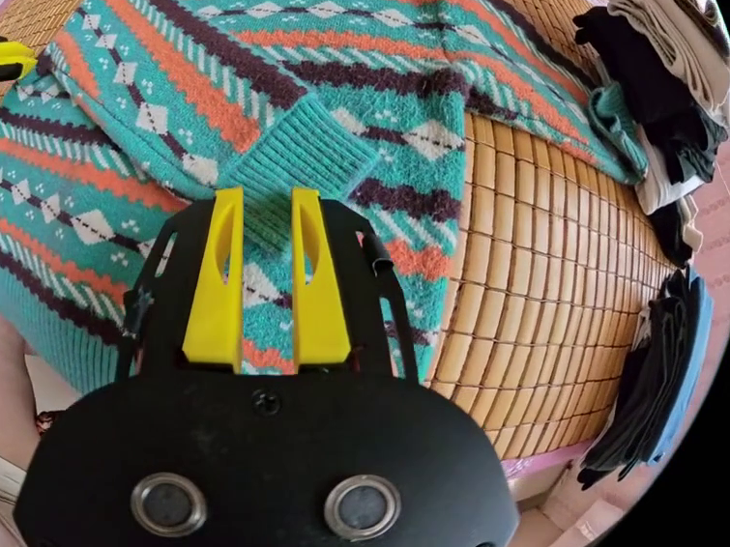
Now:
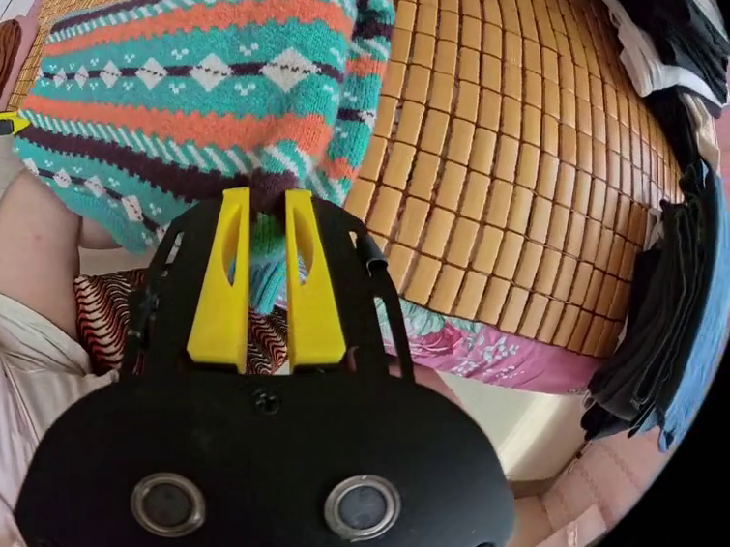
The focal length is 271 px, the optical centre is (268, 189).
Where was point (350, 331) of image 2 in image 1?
on the gripper
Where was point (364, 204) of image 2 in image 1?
hidden
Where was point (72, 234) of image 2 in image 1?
[20, 372]
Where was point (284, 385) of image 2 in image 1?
on the gripper
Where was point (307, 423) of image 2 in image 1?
on the gripper
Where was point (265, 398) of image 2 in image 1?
on the gripper
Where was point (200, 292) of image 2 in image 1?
on the gripper
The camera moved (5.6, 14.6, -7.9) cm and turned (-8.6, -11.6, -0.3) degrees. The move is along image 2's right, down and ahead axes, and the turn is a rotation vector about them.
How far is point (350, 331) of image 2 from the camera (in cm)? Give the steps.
Match in image 1: it moves with the camera, so can't triangulate
Depth ≈ 6.3 cm
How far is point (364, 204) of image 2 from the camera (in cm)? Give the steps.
Match in image 1: hidden, so can't triangulate
Depth ≈ 23.6 cm
